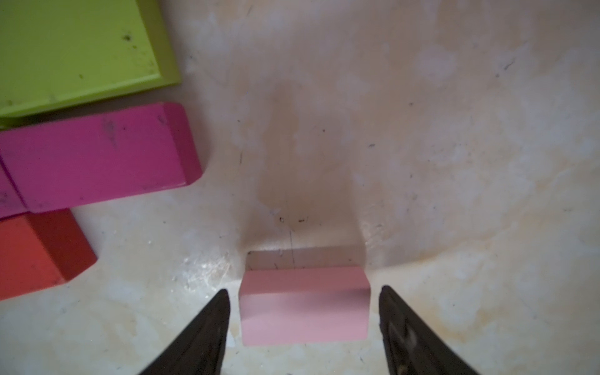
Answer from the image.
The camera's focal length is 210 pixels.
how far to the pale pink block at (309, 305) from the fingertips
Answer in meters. My estimate: 0.003m.
